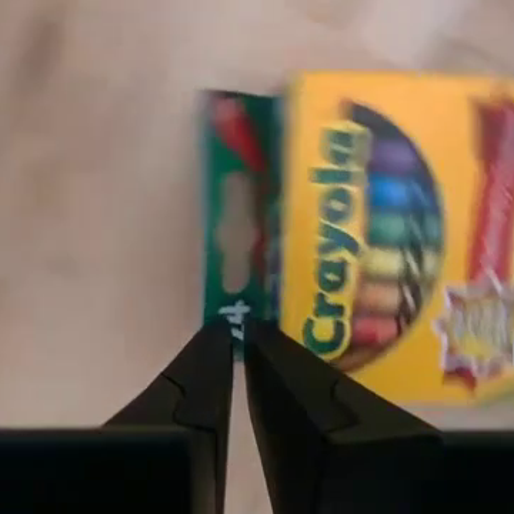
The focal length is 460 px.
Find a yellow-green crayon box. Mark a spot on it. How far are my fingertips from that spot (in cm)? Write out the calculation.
Where the fingertips would meet: at (239, 342), depth ≈ 11.0 cm
Yellow-green crayon box: at (464, 242), depth ≈ 11.3 cm
Forward = object depth - fingertip depth = 11.3 - 11.0 = 0.3 cm
Right of the fingertips ≈ 5.6 cm
Down from the fingertips ≈ -2.4 cm
Total distance = √(forward² + right² + down²) = √(0.3² + 5.6² + (-2.4)²) = 6.1 cm
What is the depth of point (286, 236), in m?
0.11
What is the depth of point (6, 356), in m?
0.13
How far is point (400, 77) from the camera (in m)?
0.11
